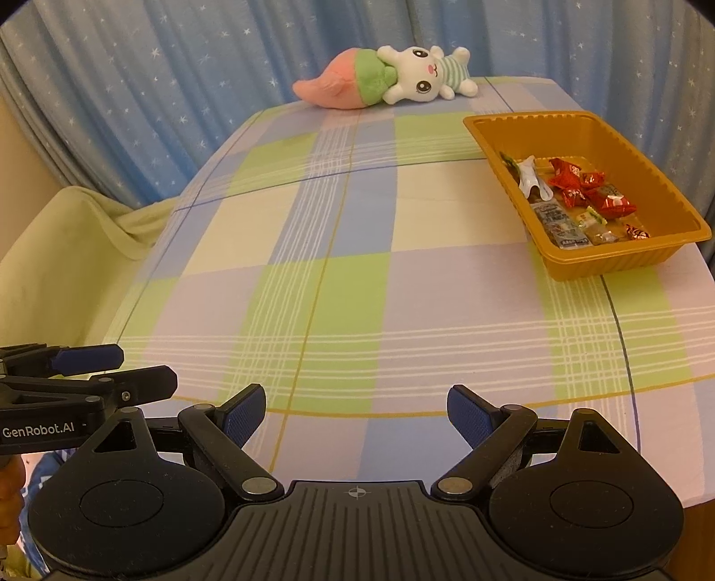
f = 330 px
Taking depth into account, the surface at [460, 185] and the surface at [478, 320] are 8 inches apart.
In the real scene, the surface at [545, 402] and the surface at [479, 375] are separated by 2 inches, point to point.
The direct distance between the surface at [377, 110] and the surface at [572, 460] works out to 27 inches.
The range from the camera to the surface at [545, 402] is 9 inches.
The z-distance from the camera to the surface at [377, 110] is 23 inches.
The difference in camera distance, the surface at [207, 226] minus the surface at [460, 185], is 4 inches.
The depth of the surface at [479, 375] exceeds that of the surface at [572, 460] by 8 inches.
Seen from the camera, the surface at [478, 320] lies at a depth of 11 inches.
